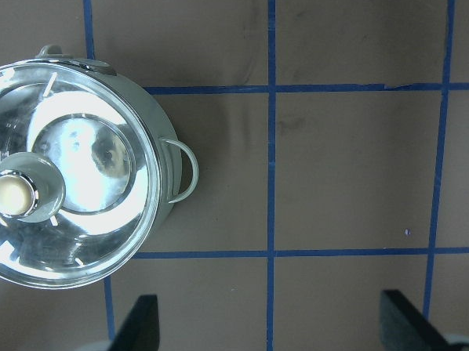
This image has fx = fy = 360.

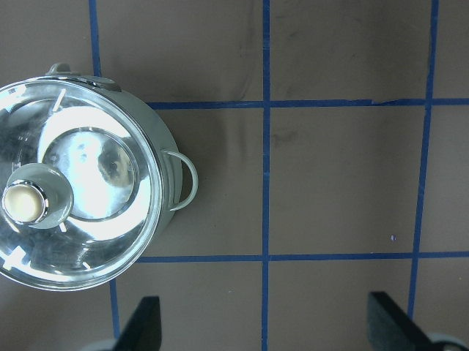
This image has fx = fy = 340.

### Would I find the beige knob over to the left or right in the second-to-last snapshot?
Left

